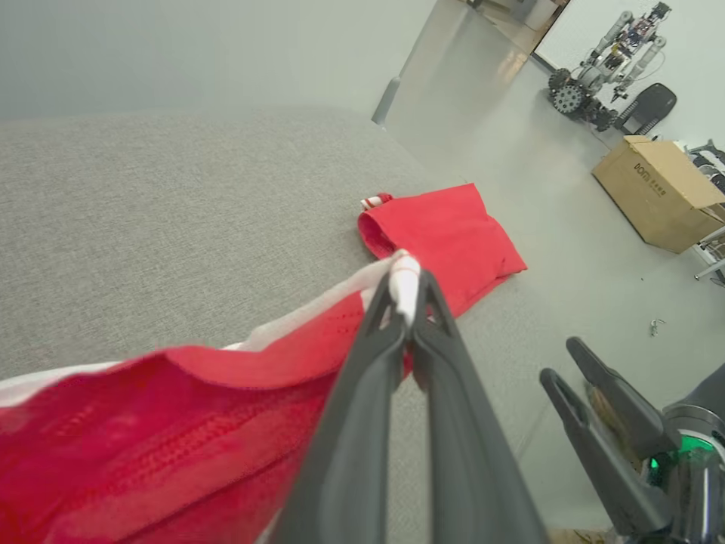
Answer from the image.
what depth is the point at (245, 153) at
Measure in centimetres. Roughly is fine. 40
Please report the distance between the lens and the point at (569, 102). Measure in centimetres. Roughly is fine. 277
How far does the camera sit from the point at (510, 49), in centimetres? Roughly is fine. 347
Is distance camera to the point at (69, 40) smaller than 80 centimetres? Yes
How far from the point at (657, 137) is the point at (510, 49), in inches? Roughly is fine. 64
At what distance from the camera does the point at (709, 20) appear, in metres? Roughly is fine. 2.40
